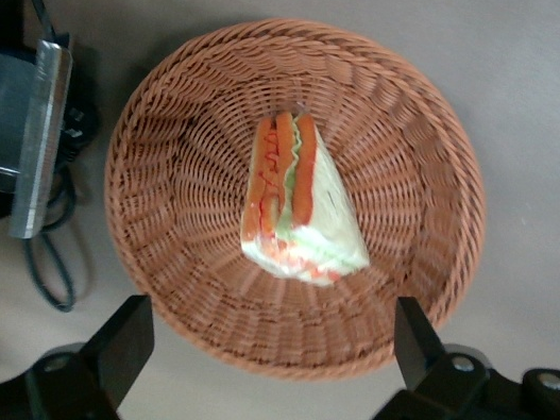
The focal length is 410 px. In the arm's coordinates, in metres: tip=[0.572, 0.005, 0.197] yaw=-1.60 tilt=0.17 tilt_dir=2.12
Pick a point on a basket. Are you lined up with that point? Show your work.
Basket: pixel (399, 165)
Where the gripper would land: (302, 234)
Offset right in the image ≈ 0.061 m
Offset up in the image ≈ 0.010 m
Image right, in the arm's axes = (cos(yaw), sin(yaw)) = (cos(-1.60), sin(-1.60)) = (-0.029, -1.000)
Image up, in the arm's axes = (-sin(yaw), cos(yaw)) = (1.000, -0.029)
Move = offset right × image right + offset up × image up = 0.061 × (-0.029, -1.000) + 0.010 × (1.000, -0.029) = (0.008, -0.061) m
Goal = tip + move = (0.572, 0.005) + (0.008, -0.061) = (0.580, -0.056) m
Length of the move = √(0.008² + (-0.061)²) = 0.062 m
Lined up (within 0.02 m)? 0.062 ≥ 0.02, so no
